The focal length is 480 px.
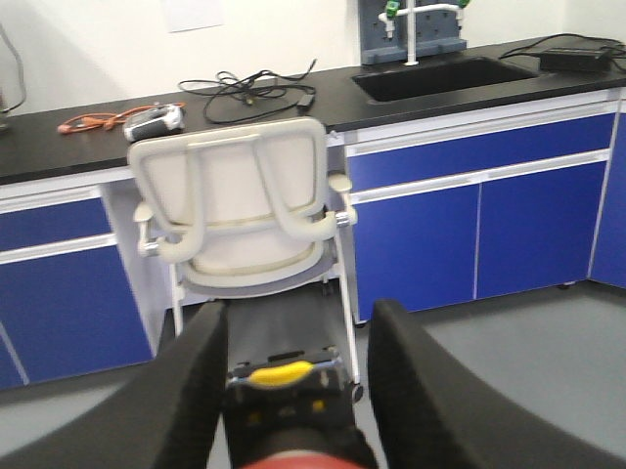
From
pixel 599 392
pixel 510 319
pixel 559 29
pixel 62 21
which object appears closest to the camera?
pixel 599 392

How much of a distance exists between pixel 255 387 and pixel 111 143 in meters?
1.402

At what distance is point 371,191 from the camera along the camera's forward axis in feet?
4.630

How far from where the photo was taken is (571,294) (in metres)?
1.700

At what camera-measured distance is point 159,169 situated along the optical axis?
1.075 meters

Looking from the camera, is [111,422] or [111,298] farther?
[111,298]

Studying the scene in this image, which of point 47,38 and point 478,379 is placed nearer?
point 478,379

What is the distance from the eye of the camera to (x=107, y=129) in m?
1.511

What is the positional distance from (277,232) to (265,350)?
0.613m

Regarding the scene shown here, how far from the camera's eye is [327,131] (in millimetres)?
1300

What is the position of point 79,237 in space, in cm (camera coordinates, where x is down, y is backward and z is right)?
(6.9, -135.4, -61.7)

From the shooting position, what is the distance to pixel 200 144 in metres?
1.008

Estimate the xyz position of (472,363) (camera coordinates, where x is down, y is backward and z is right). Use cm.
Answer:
(46.0, -147.9, 52.2)

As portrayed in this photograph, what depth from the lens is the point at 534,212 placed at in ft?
5.001

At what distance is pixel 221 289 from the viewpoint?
129.9cm

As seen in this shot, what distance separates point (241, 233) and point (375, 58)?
1071 mm

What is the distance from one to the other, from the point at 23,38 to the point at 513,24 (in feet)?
6.163

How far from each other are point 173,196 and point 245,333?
788 mm

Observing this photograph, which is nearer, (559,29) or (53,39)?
(53,39)

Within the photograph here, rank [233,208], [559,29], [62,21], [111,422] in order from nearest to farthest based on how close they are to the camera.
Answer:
[111,422] < [233,208] < [62,21] < [559,29]

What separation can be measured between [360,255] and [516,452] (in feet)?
4.785

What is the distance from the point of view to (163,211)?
1.164 meters

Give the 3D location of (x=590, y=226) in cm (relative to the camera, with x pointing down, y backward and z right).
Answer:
(4.2, -157.9, 93.7)
